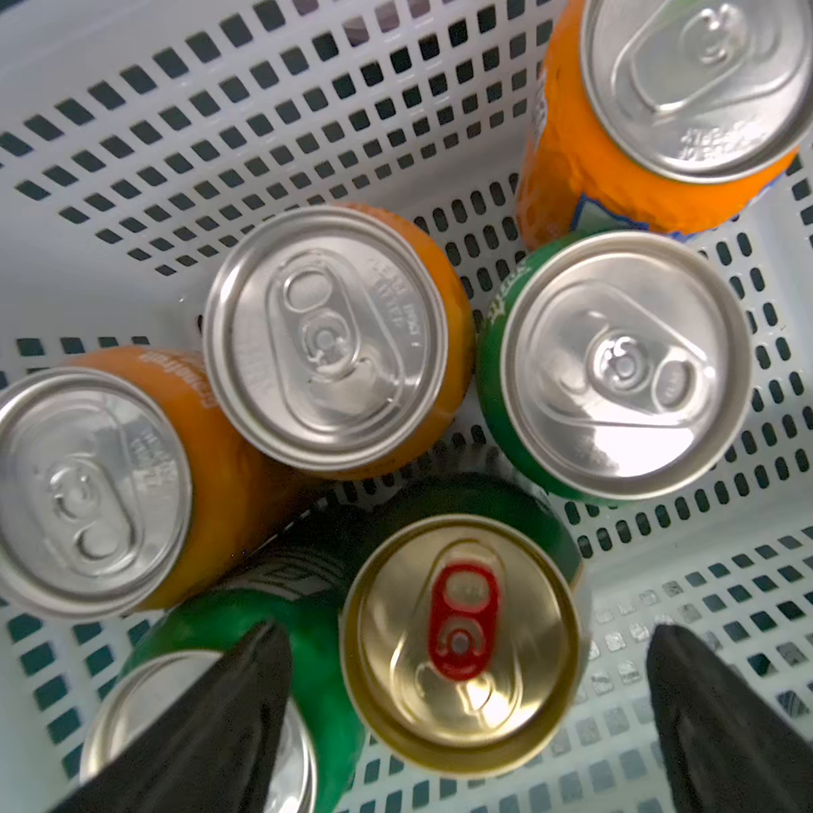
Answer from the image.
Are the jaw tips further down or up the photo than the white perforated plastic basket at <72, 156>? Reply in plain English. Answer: In the photo, the jaw tips appear further down.
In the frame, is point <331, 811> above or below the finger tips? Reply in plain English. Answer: Point <331, 811> appears below the finger tips in the frame.
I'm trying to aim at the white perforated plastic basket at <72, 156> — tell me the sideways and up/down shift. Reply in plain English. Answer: 12.4 cm to the left and 8.5 cm up to line up with the white perforated plastic basket at <72, 156>.
